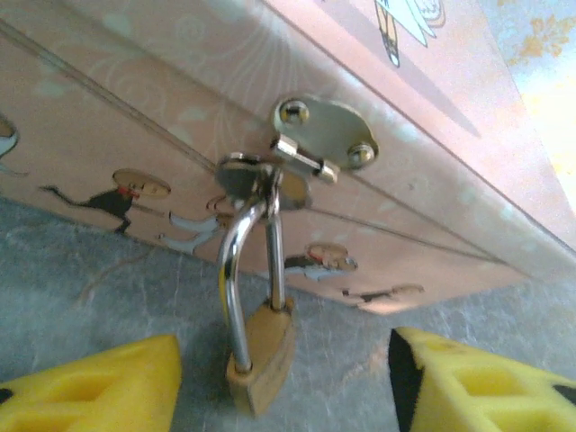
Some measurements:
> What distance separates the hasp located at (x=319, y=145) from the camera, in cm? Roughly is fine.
6
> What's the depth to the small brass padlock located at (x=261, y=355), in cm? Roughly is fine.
10
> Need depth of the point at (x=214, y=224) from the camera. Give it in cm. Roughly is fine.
10
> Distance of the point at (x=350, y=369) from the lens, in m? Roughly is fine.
0.15
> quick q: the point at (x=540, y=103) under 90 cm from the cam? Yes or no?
Yes.
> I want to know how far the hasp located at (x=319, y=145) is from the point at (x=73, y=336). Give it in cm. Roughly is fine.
8
